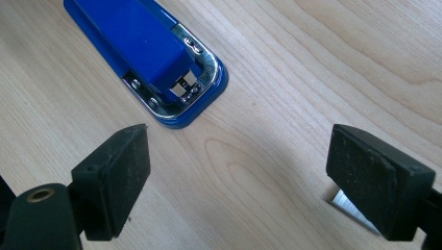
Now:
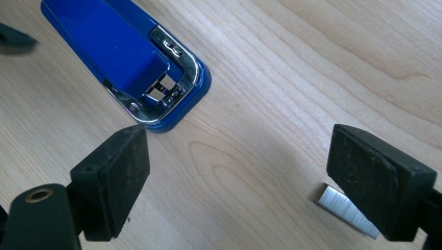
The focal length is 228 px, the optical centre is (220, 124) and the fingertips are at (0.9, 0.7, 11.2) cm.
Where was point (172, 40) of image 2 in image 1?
[193, 38]
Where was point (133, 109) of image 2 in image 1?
[152, 104]
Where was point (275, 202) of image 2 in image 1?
[289, 201]
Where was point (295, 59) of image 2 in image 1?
[312, 61]
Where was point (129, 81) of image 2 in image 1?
[158, 74]
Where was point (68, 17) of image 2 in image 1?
[98, 12]
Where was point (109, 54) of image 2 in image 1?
[139, 47]
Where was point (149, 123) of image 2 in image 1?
[167, 118]
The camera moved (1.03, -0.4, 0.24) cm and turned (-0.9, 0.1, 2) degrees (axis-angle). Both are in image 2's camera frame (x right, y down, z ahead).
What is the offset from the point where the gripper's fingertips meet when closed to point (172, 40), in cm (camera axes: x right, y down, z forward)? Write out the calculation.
Same point in image 1: (193, 38)
Lens distortion: small
Corrected for the turn = (193, 38) rotated by (0.9, -0.1, -2) degrees = (189, 35)
Shift in x = 189 - 172 = 17 px
Pixels from centre = 189 - 220 = -31 px
Depth = (focal length * move right - pixels from centre * move ahead) / shift = (228 * 1.03 - (-31) * 0.24) / 17 = (234.84 - (-7.44)) / 17 = 242.28 / 17 = 14.3 cm
Right of the camera = (x - centre x) * depth / focal length = (172 - 220) * 14.3 / 228 = -3.0 cm
Down from the camera = (y - centre y) * depth / focal length = (40 - 124) * 14.3 / 228 = -5.3 cm
Offset = (right, down, depth) - fingertips = (-3.0, -5.3, 14.3) - (0.9, 0.7, 11.2) = (-3.9, -6.0, 3.1) cm
Between the fingers? no
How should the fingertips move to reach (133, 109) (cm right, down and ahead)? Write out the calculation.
Same point in image 1: (152, 104)
Lens distortion: small
Corrected for the turn = (152, 104) rotated by (0.9, -0.1, -2) degrees = (151, 103)
Shift in x = 151 - 133 = 18 px
Pixels from centre = 151 - 220 = -69 px
Depth = (focal length * move right - pixels from centre * move ahead) / shift = (228 * 1.03 - (-69) * 0.24) / 18 = (234.84 - (-16.56)) / 18 = 251.4 / 18 = 14.0 cm
Right of the camera = (x - centre x) * depth / focal length = (133 - 220) * 14.0 / 228 = -5.3 cm
Down from the camera = (y - centre y) * depth / focal length = (109 - 124) * 14.0 / 228 = -0.9 cm
Offset = (right, down, depth) - fingertips = (-5.3, -0.9, 14.0) - (0.9, 0.7, 11.2) = (-6.2, -1.6, 2.8) cm
Between the fingers? no
